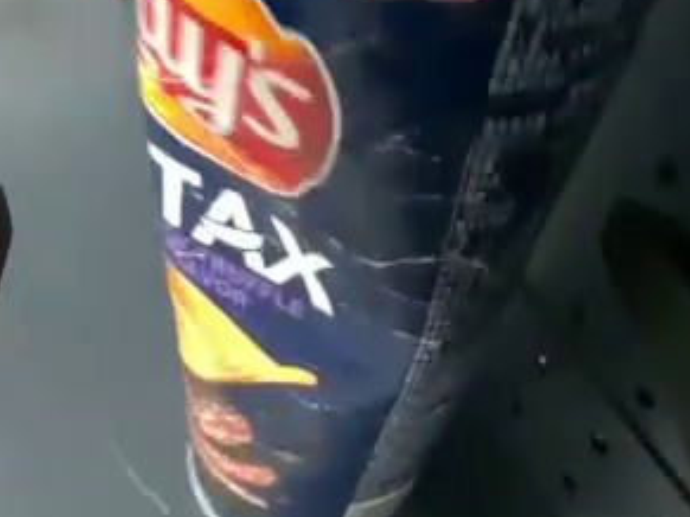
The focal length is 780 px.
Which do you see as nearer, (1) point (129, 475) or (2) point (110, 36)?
(1) point (129, 475)

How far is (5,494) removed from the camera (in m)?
0.243

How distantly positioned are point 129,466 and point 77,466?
1.7 cm

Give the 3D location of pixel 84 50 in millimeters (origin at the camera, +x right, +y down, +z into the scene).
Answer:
(-134, -107, 389)

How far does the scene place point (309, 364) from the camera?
5.96 inches

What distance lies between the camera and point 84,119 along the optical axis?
0.356 metres

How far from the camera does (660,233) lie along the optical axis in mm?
115

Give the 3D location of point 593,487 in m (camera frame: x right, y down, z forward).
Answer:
(0.068, 0.063, 0.228)

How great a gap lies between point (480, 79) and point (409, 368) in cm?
7.0

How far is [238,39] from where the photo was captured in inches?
3.89

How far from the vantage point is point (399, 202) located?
0.115 meters

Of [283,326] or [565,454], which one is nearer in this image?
[283,326]

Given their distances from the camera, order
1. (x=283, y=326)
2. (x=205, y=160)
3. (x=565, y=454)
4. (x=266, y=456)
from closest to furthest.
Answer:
1. (x=205, y=160)
2. (x=283, y=326)
3. (x=266, y=456)
4. (x=565, y=454)

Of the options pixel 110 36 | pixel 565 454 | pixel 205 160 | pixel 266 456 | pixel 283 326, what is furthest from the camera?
pixel 110 36

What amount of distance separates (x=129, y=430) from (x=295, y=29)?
20.0 centimetres

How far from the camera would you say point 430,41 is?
0.093 m

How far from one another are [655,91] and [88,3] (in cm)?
33.8

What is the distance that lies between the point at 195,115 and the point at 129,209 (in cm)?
22.7

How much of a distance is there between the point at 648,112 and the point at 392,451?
3.61 inches

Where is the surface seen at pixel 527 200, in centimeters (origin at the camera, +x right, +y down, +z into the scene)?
(2.7, -0.9, 12.3)

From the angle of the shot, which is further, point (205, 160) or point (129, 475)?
point (129, 475)

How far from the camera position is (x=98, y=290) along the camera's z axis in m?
0.296

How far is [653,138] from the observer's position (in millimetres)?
173
